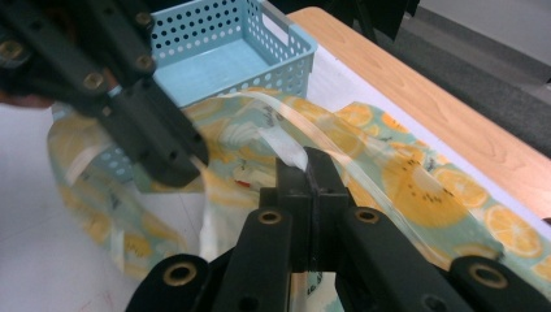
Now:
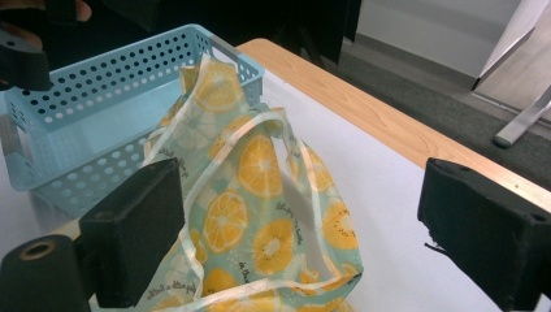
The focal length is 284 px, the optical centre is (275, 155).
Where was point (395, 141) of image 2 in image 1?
[455, 138]
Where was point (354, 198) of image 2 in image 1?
hidden
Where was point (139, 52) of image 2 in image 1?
[186, 15]
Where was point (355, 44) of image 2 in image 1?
[414, 19]
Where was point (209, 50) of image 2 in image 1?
[259, 16]
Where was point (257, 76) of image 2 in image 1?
[309, 51]
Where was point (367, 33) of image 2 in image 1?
[430, 7]
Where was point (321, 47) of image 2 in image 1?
[377, 20]
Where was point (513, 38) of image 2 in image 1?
out of view
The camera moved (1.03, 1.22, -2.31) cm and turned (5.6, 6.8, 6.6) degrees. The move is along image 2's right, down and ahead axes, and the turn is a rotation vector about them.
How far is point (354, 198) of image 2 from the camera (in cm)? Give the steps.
In image 1: hidden, so can't triangulate
Depth by eye ≈ 32.8 cm
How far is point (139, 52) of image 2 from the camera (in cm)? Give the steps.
In image 1: (186, 15)
Lens distortion: small
Corrected for the turn = (186, 15) rotated by (-5.6, -6.8, -6.6) degrees = (138, 55)
Disparity in y = 55 - 52 = 3 px, too small to triangulate
Depth by eye ≈ 45.5 cm
